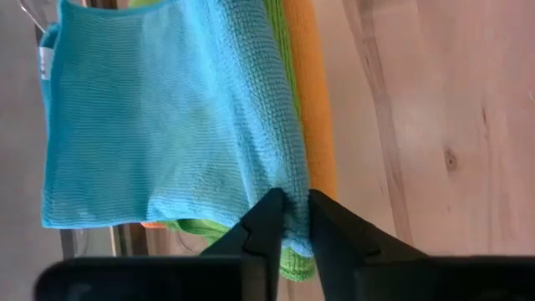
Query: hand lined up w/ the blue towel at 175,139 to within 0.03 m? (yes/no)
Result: No
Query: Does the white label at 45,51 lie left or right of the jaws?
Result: left
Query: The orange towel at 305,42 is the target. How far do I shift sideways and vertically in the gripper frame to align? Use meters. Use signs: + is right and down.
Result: [0.007, -0.061]
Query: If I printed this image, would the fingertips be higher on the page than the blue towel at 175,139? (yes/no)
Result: No
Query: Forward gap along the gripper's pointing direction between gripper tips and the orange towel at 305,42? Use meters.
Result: 0.041
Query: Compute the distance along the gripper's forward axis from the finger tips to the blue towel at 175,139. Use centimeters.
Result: 6.8
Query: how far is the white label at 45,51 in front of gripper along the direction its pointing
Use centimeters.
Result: 8.8
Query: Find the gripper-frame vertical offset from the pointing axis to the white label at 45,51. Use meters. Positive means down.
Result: -0.058
